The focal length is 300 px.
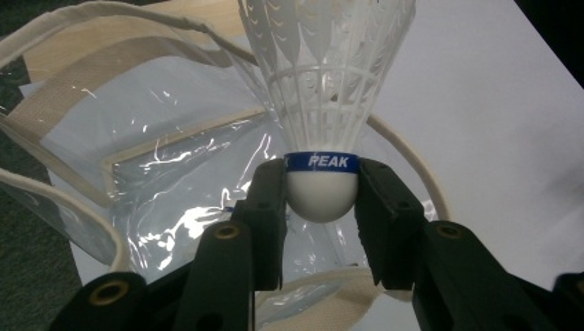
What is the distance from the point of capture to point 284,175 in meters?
0.097

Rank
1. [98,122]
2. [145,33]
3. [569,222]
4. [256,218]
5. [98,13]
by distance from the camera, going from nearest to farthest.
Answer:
1. [256,218]
2. [98,13]
3. [145,33]
4. [98,122]
5. [569,222]

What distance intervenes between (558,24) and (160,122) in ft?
2.368

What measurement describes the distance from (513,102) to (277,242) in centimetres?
56.1

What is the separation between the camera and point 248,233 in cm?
7.0

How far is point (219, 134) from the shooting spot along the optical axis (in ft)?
1.197

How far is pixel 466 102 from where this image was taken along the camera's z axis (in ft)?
1.528

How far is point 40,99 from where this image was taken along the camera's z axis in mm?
217

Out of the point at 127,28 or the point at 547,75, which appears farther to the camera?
the point at 547,75

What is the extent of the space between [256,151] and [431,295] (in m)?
0.315

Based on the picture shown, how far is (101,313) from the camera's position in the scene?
0.169 ft

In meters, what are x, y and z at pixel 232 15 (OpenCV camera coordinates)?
(-0.090, -0.223, 0.444)

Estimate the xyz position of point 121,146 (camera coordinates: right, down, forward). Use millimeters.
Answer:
(-193, -21, 336)

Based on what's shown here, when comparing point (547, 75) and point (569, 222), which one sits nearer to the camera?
point (569, 222)

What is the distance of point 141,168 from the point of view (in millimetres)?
334

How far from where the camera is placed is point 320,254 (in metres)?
0.348
